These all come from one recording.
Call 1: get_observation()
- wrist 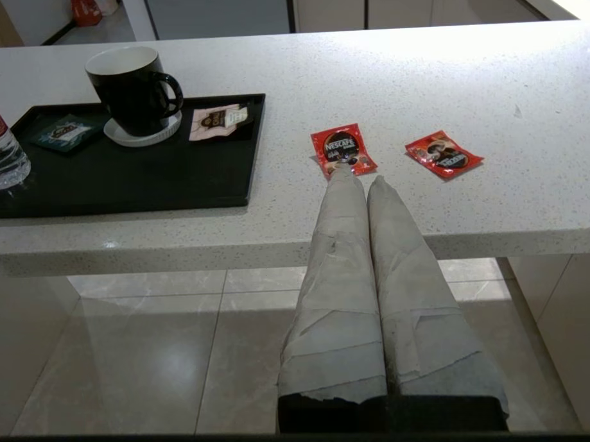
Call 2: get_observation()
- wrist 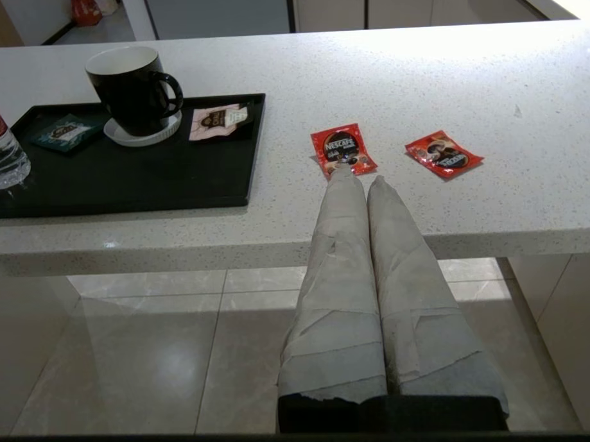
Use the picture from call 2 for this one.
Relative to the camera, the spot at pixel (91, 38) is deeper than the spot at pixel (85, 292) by 216.8 cm.
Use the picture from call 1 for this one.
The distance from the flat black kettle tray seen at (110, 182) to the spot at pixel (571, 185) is 54.7 cm.
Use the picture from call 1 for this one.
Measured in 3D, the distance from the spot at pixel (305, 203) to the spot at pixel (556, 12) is 89.9 cm.
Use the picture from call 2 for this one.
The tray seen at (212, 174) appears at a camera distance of 51.8 cm.
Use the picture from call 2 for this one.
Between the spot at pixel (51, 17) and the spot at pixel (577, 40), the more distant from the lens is the spot at pixel (51, 17).
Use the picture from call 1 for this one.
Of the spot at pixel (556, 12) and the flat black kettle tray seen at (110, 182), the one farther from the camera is the spot at pixel (556, 12).
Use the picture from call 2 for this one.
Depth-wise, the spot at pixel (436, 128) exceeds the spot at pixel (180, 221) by 8.8 cm.
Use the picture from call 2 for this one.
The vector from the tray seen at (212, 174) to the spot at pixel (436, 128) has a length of 30.4 cm.
